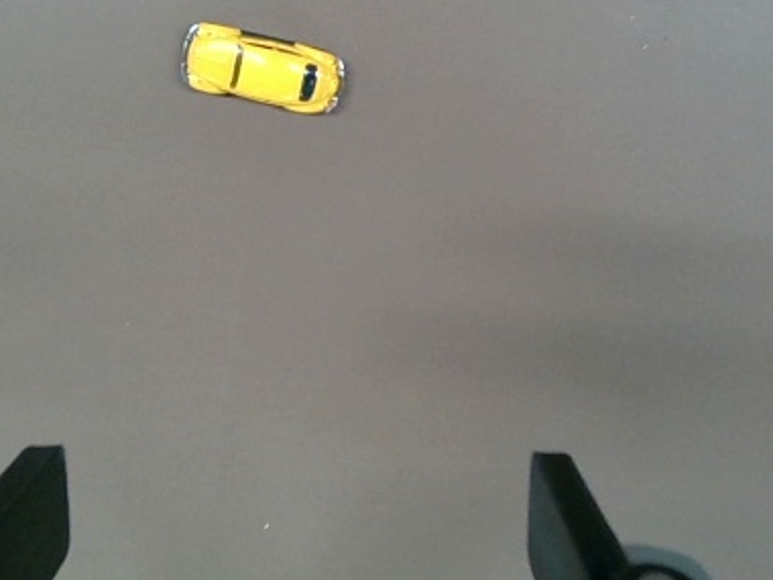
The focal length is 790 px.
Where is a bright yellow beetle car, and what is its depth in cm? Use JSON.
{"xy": [236, 62], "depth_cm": 53.1}
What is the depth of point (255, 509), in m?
0.634
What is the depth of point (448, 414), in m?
0.618
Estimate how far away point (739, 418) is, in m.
0.620
